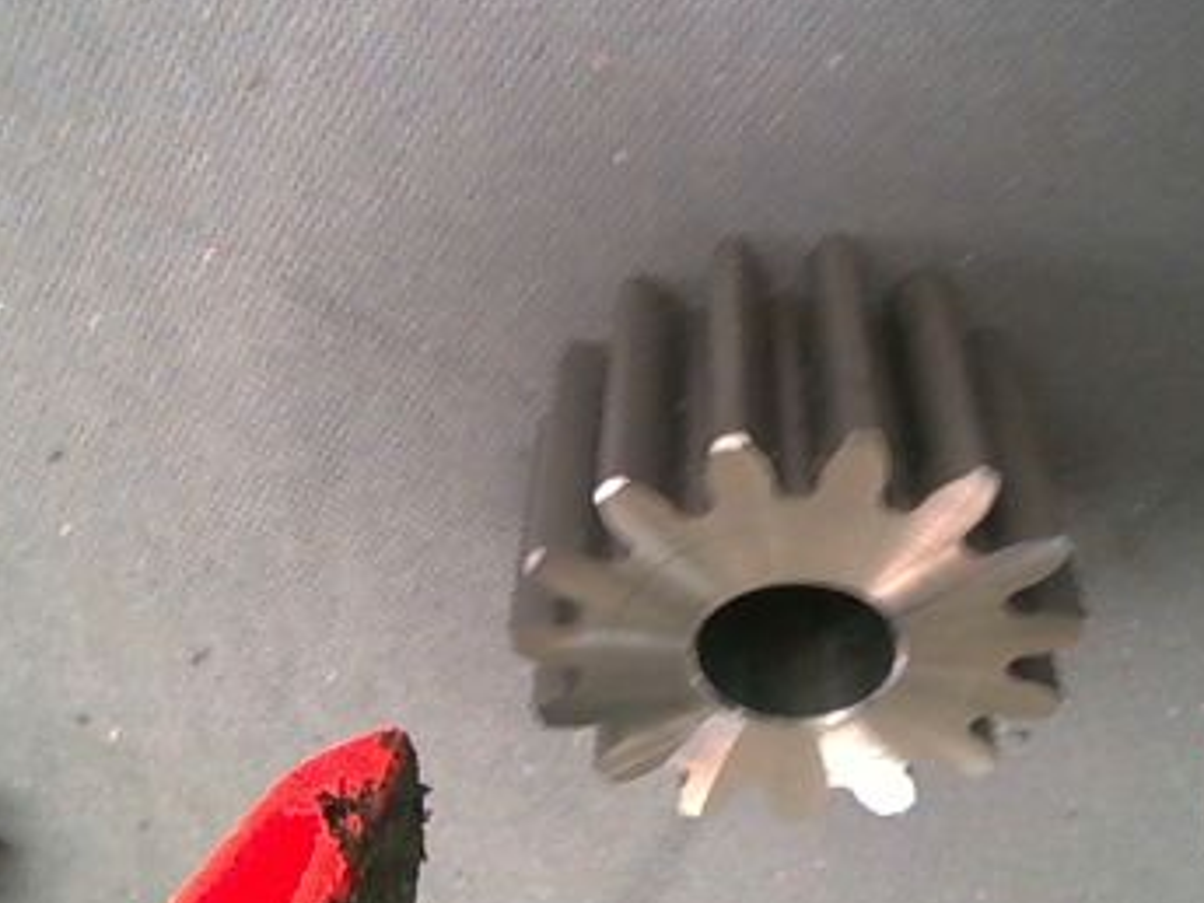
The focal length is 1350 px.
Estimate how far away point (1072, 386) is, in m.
0.114
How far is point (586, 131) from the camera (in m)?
0.099
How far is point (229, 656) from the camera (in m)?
0.134
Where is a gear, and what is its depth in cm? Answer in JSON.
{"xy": [883, 565], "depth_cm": 9.3}
